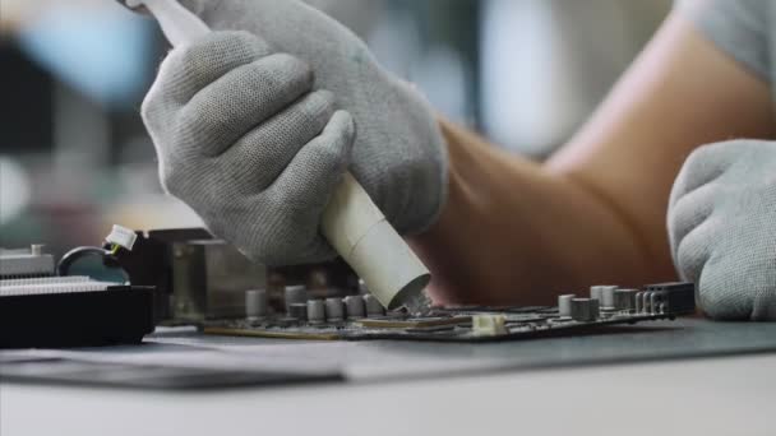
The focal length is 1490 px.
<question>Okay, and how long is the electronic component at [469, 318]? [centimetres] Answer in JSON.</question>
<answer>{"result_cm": 28.0}</answer>
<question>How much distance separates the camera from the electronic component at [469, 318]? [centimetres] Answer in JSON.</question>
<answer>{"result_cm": 86.7}</answer>
